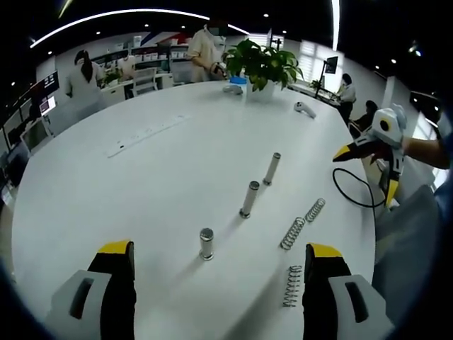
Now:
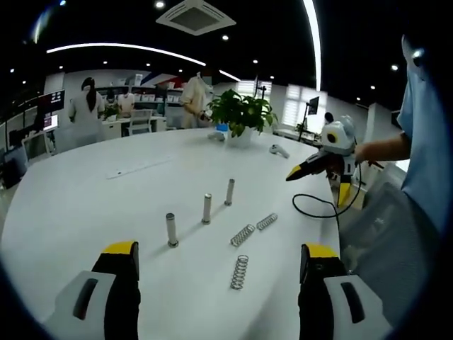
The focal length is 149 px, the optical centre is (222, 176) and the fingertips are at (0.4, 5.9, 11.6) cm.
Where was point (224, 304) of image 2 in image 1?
[274, 326]
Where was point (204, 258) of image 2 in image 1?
[250, 272]
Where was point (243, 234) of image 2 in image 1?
[293, 232]
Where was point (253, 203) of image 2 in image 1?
[295, 181]
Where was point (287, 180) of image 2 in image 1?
[334, 160]
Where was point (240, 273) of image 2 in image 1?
[293, 286]
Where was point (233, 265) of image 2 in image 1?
[283, 276]
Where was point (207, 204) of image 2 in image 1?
[251, 196]
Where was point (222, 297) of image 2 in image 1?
[273, 317]
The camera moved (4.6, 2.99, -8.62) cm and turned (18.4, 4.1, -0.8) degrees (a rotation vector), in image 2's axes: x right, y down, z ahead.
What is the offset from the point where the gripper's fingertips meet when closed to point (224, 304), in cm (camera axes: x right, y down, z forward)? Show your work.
In image 1: (274, 326)
Lens distortion: too large to triangulate
Depth ≈ 12.6 cm
Right of the camera ≈ 0.1 cm
Down from the camera ≈ 14.8 cm
From the fingertips = (right, down, depth) - fingertips = (0.1, 14.8, 12.6) - (0.4, 5.9, 11.6) = (-0.3, 8.9, 1.0) cm
Between the fingers? no
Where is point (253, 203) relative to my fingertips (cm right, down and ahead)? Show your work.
In image 1: (295, 181)
Lens distortion: too large to triangulate
Depth ≈ 33.4 cm
Right of the camera ≈ 6.9 cm
Down from the camera ≈ 6.3 cm
From the fingertips = (right, down, depth) - fingertips = (6.9, 6.3, 33.4) - (0.4, 5.9, 11.6) = (6.5, 0.4, 21.8) cm
Between the fingers? no
